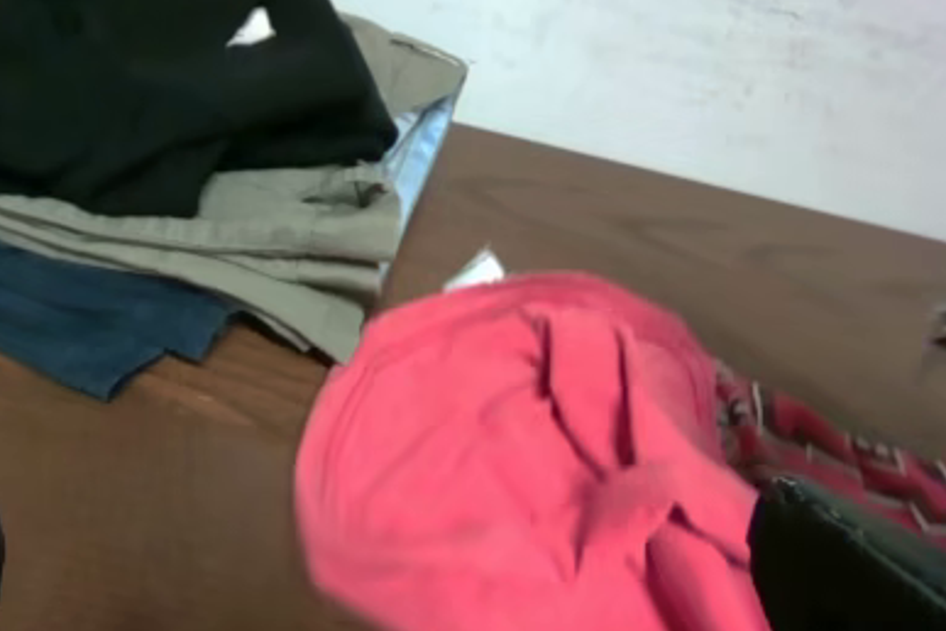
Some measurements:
From the wrist camera, does the red cloth seen at (529, 505) show up left or right of the gripper?
Answer: Right.
Along the approach direction, how far is the red cloth seen at (529, 505) past the fingertips? Roughly is fine.
Answer: Approximately 14 cm.
